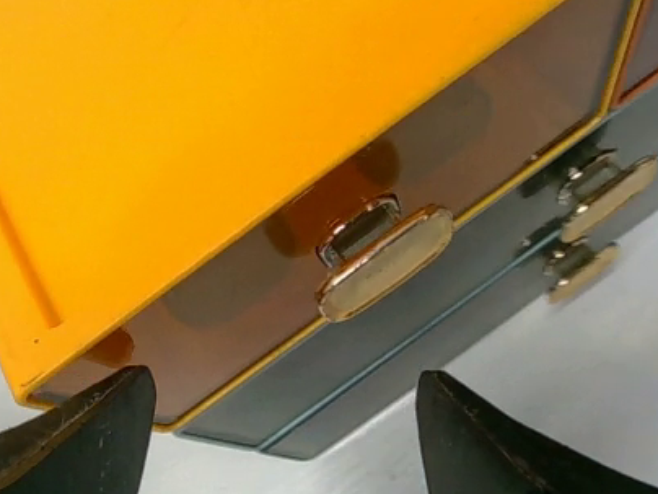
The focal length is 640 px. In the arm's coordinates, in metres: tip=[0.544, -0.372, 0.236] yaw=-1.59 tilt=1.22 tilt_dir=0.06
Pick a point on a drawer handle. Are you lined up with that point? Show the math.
Drawer handle: at (373, 250)
Spot straight below the gripper: (379, 462)
Error right in the image ≈ 0.022 m
Error up in the image ≈ 0.026 m
Image right, in the arm's axes = (cos(yaw), sin(yaw)) = (cos(-1.59), sin(-1.59)) = (-0.019, -1.000)
Image up, in the arm's axes = (-sin(yaw), cos(yaw)) = (1.000, -0.019)
Move = error right * image right + error up * image up = 0.022 * (-0.019, -1.000) + 0.026 * (1.000, -0.019) = (0.026, -0.022) m
Goal = tip + move = (0.544, -0.372) + (0.026, -0.022) = (0.570, -0.394) m
Distance to move = sqrt(0.026^2 + (-0.022)^2) = 0.034 m
Lined up (within 0.02 m)? 0.034 >= 0.02, so no
